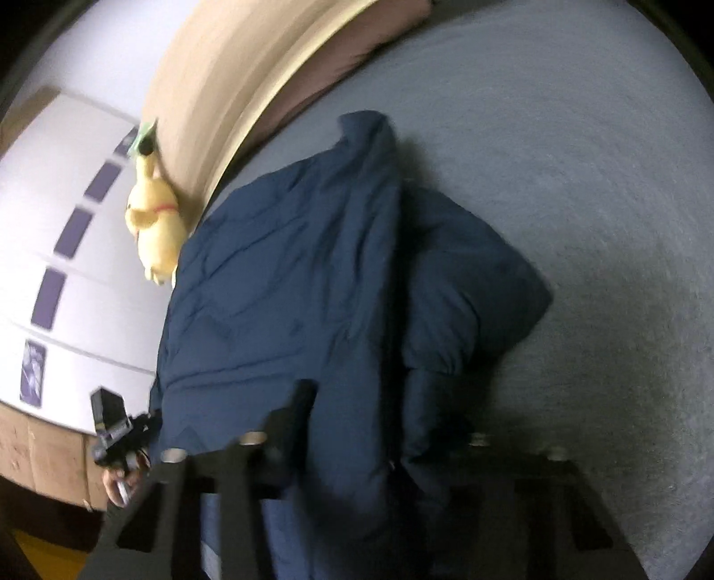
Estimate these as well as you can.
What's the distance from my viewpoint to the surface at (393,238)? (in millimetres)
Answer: 117 mm
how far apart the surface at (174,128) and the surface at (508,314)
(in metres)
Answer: 0.732 m
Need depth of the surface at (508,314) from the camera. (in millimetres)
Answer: 100 mm
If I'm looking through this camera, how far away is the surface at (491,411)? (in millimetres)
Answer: 104 mm
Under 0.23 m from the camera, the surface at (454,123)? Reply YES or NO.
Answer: YES
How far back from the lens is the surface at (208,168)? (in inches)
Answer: 21.0 in
